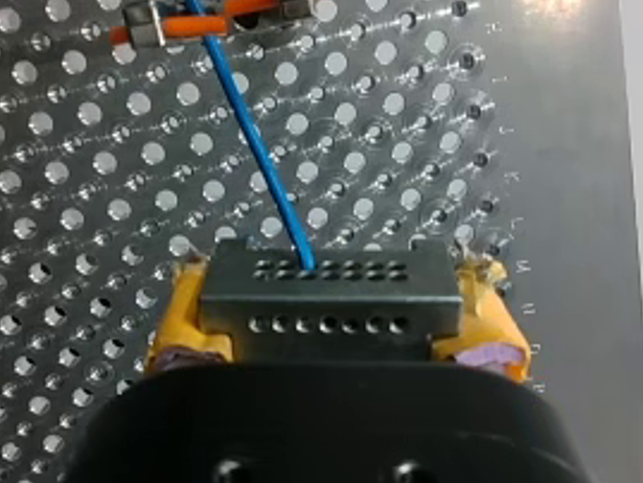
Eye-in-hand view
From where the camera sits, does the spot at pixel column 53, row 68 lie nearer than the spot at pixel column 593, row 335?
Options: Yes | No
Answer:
Yes
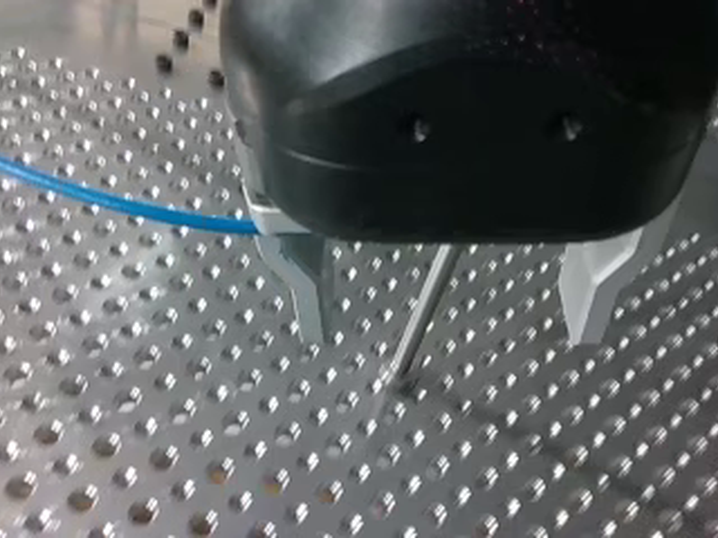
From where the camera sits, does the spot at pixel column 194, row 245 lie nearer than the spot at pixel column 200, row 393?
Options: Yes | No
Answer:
No
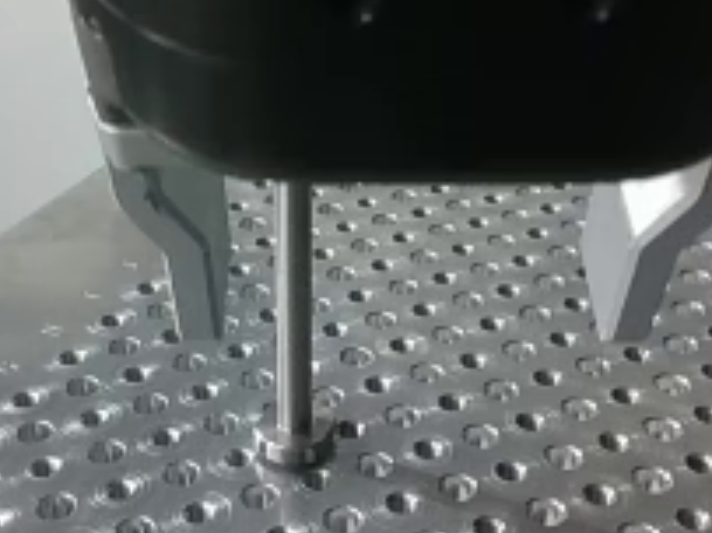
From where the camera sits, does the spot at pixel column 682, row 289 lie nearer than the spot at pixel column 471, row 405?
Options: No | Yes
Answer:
No
